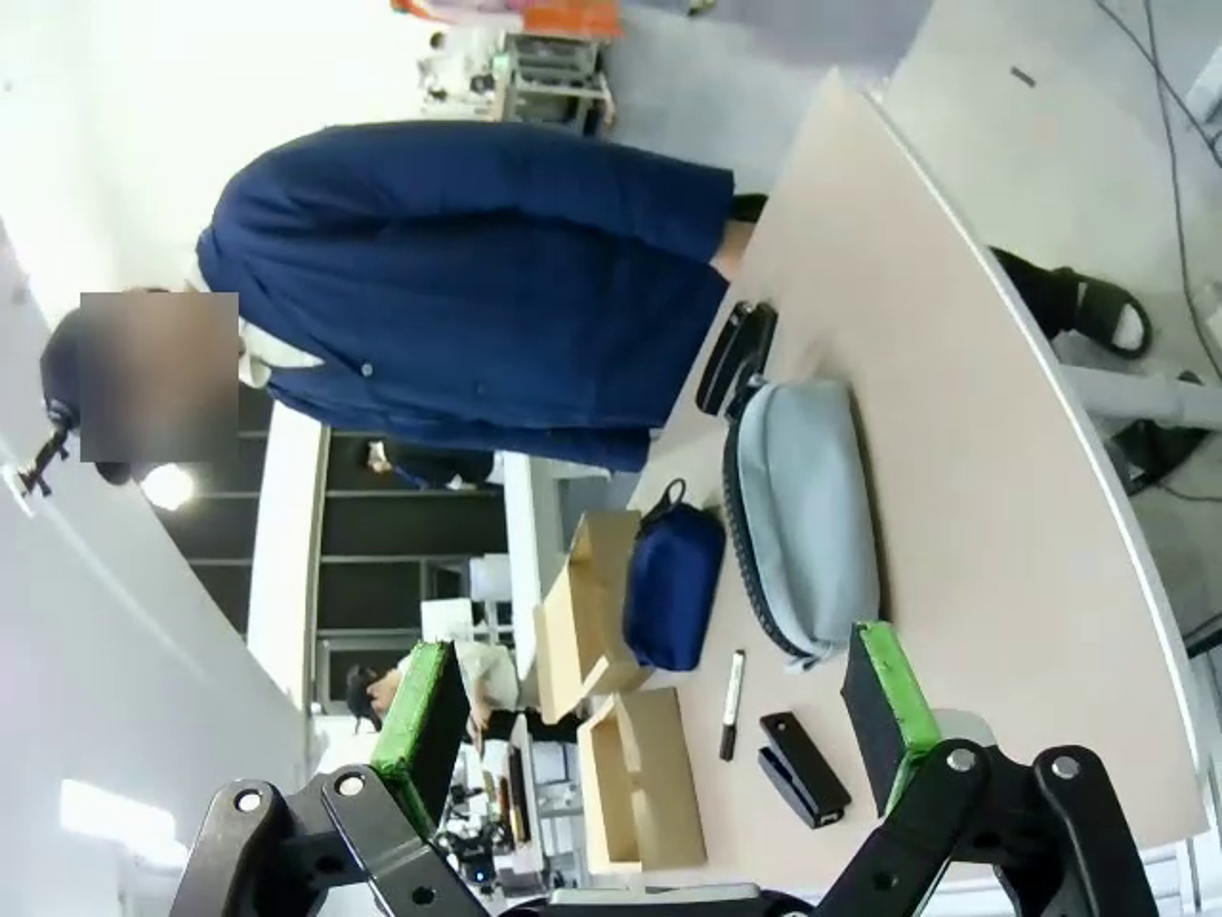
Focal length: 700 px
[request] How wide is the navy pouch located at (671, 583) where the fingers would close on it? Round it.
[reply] around 10 cm
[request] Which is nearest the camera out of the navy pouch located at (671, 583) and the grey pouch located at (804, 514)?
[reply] the grey pouch
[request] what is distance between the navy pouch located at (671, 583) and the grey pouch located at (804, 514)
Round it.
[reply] around 30 cm
